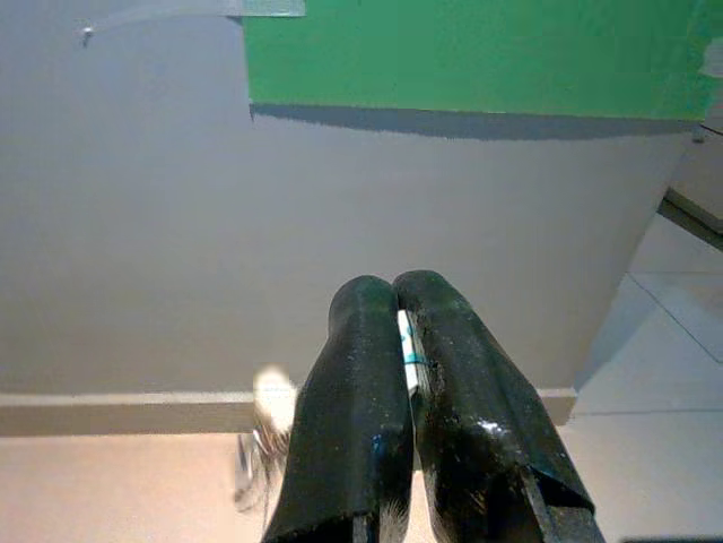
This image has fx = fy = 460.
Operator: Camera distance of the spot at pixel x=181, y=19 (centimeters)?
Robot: 52 centimeters
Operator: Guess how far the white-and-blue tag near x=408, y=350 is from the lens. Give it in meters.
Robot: 0.08 meters
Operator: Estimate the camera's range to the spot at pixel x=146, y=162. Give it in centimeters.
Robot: 61 centimeters
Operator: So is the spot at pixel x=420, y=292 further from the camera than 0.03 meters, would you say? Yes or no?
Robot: yes
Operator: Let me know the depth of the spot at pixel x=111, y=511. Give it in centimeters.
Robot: 80 centimeters
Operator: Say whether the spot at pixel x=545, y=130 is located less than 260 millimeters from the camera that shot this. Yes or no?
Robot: no
